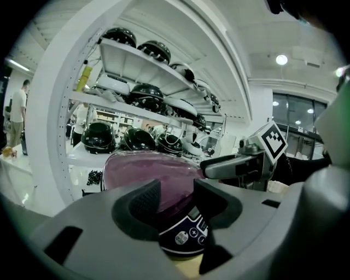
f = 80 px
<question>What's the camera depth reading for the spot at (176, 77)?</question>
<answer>roughly 63.3 centimeters</answer>
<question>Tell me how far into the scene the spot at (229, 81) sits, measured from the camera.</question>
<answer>roughly 131.9 centimeters</answer>
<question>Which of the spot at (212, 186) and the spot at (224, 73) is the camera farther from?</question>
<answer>the spot at (224, 73)</answer>
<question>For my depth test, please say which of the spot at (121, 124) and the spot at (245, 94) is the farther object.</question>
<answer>the spot at (121, 124)</answer>
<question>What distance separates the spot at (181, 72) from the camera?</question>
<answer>roughly 65.0 centimeters</answer>
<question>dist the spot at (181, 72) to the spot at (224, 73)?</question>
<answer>roughly 115.9 centimeters</answer>
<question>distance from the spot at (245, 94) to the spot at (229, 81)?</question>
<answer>roughly 101.6 centimeters</answer>
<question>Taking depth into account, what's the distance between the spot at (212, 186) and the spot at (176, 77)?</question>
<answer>roughly 81.4 centimeters</answer>
